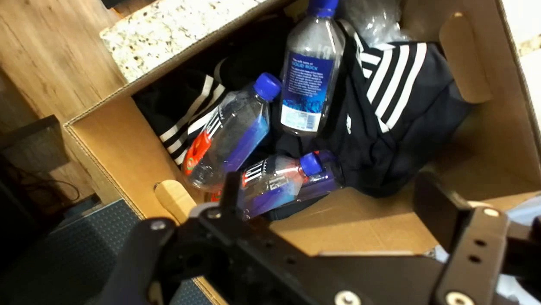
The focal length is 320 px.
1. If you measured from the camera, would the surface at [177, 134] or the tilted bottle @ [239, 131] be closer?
tilted bottle @ [239, 131]
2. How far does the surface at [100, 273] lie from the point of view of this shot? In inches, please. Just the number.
59.3
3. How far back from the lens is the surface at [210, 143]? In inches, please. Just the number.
15.7
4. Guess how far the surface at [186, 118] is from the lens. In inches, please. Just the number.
18.2
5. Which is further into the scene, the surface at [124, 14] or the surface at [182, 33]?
surface at [124, 14]
